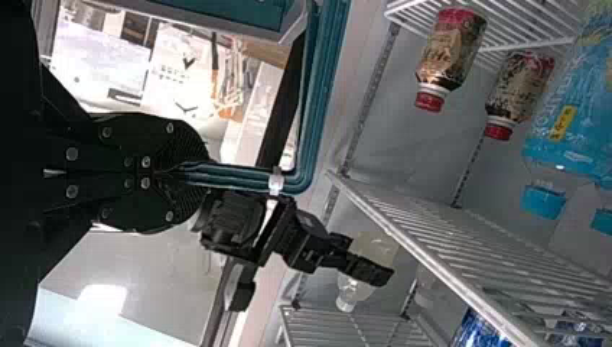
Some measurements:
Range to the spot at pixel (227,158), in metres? about 0.832m
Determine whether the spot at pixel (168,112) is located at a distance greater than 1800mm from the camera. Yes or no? no
